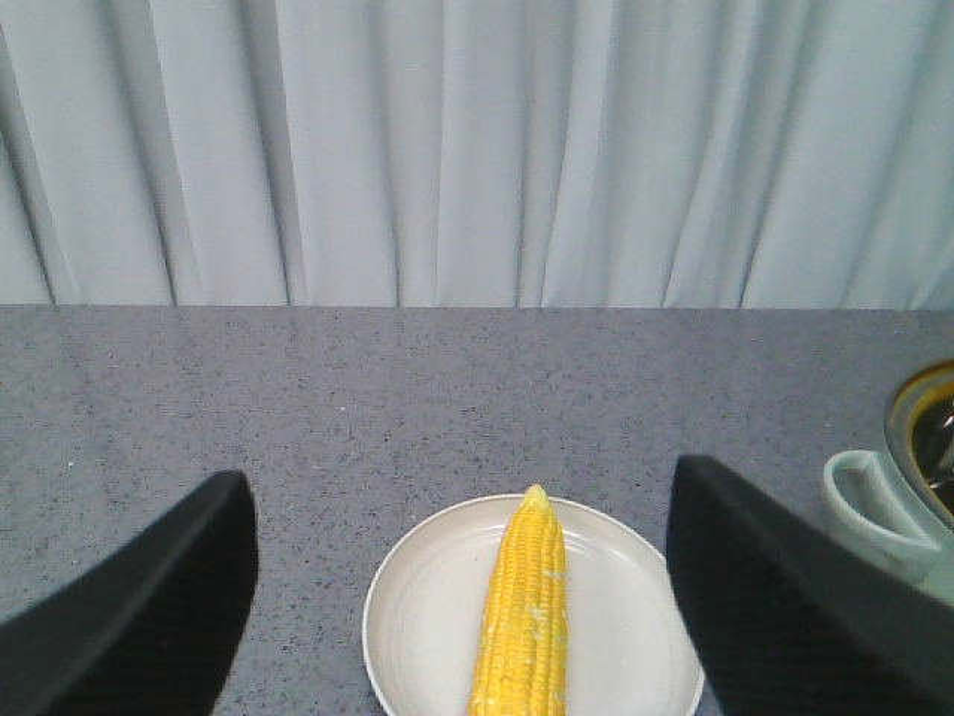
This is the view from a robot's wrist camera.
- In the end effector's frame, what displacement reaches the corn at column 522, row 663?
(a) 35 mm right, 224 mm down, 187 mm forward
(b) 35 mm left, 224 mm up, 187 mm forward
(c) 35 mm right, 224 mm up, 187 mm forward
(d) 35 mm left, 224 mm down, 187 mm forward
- a
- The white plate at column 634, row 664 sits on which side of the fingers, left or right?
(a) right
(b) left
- a
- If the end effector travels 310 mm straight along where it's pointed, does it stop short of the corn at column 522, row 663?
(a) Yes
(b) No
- b
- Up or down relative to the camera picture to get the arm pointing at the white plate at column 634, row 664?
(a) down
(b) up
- a
